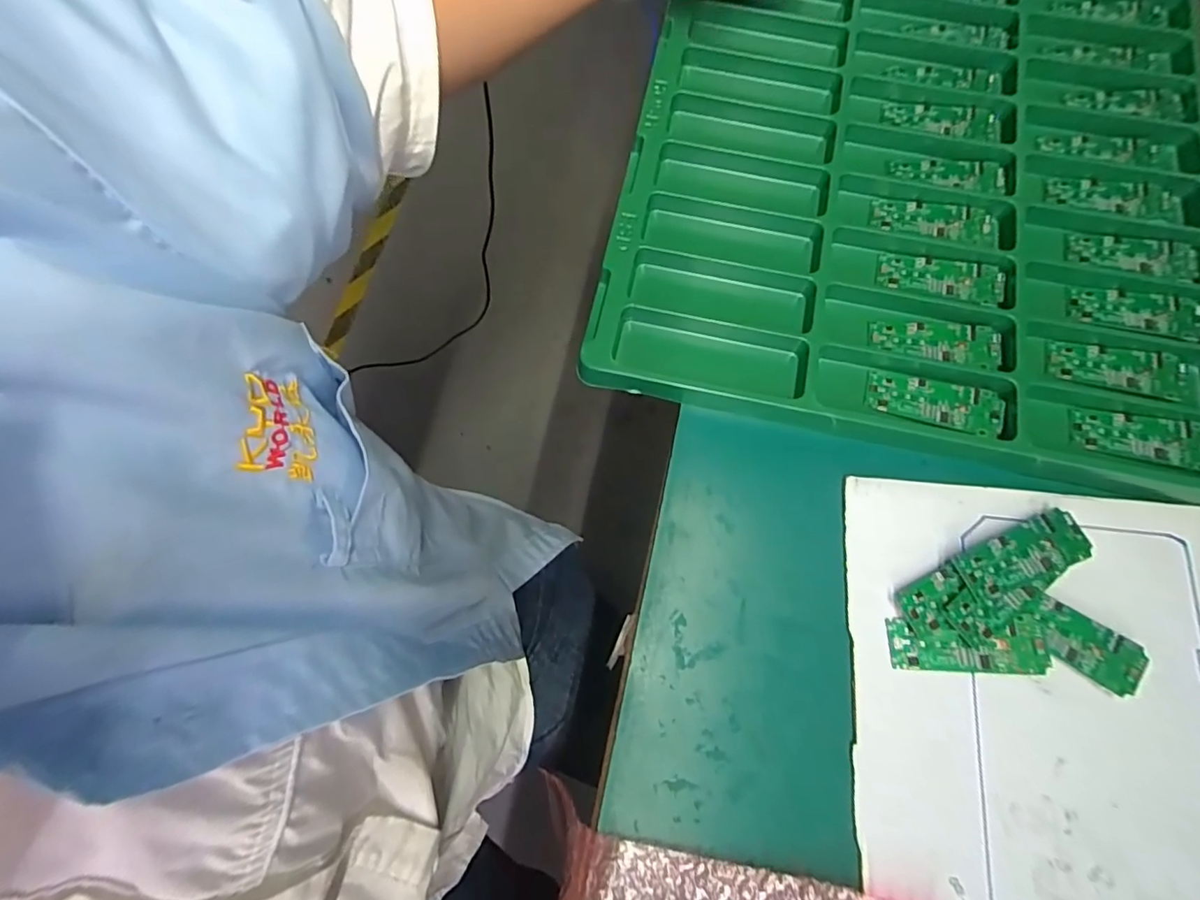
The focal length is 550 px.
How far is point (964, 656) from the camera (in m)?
0.277
